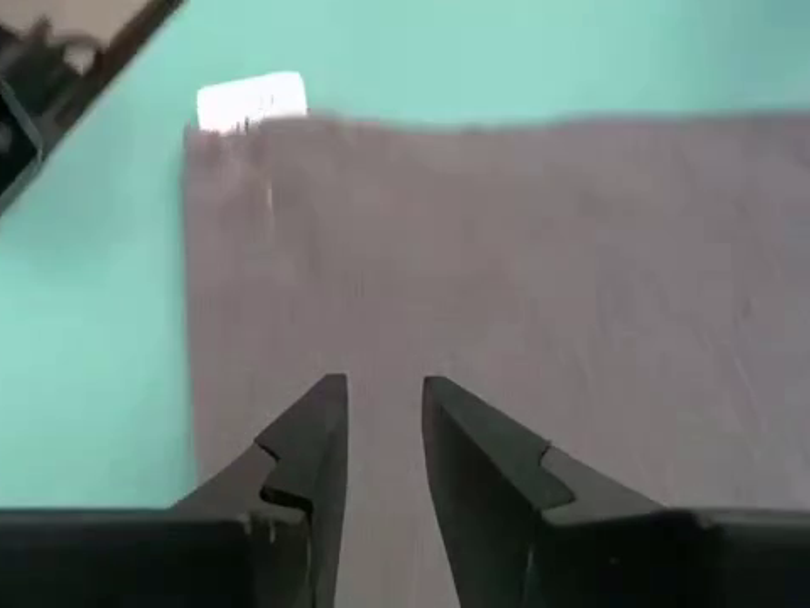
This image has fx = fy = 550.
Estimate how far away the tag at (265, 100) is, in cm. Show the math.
Physical size: about 5.1 cm
Endpoints: (196, 115), (304, 93)
Apparent size = sqrt((304 - 196)^2 + (115 - 93)^2) = 110 px
Distance = focal length * physical size / apparent size = 550 * 5.1 / 110 = 25.5 cm
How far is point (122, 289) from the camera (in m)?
0.223
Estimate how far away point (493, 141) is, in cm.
25.1
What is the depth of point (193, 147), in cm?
24.1
